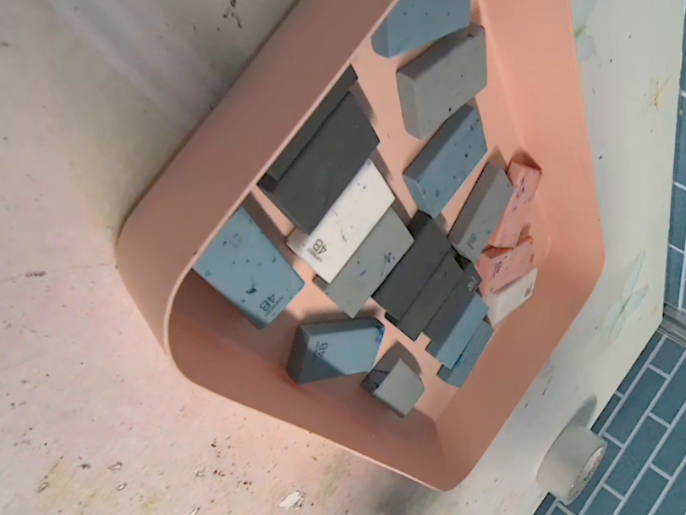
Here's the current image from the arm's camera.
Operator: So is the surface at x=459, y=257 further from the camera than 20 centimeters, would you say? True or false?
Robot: True
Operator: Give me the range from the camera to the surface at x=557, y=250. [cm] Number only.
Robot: 37.4
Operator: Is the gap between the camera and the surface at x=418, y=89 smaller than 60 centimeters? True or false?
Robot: True
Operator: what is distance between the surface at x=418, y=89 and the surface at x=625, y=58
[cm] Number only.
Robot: 20.5
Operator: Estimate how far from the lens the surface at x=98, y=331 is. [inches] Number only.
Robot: 8.2
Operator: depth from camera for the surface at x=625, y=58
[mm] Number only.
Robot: 359
